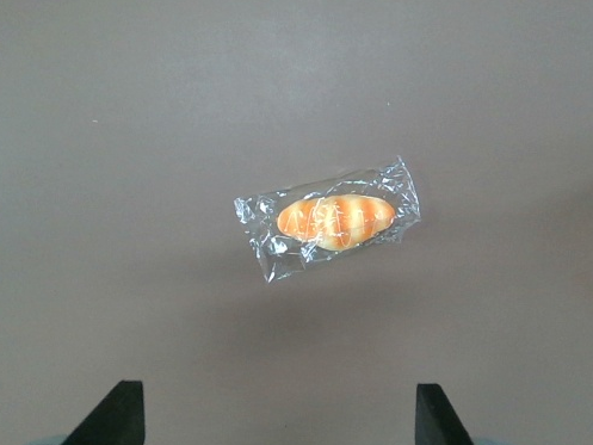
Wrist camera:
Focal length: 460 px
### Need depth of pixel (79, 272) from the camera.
53.4cm

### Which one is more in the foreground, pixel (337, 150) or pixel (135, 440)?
Pixel (135, 440)

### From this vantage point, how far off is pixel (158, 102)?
50.3cm

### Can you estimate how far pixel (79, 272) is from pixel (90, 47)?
24.8cm

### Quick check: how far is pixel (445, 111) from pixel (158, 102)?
31.5cm

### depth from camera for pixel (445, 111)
50.7cm

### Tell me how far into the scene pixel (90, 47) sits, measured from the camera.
49.3cm

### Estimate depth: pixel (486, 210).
52.5cm

